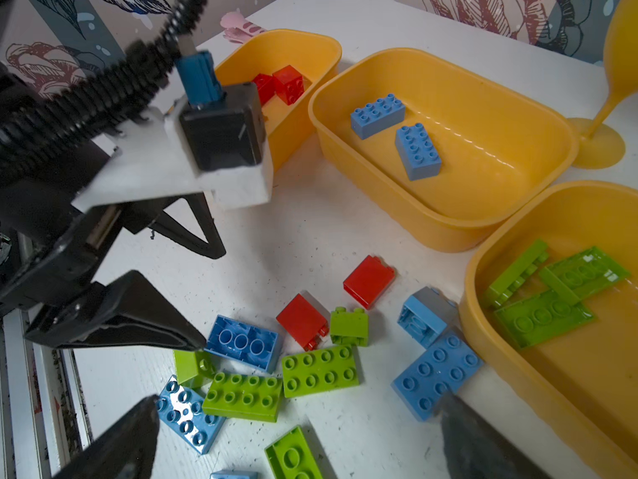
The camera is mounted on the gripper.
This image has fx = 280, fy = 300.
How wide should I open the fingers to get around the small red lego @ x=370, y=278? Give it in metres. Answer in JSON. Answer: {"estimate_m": 0.042}
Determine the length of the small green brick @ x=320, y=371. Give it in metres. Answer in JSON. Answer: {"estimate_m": 0.063}
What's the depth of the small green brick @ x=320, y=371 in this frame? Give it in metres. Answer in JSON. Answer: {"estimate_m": 0.243}
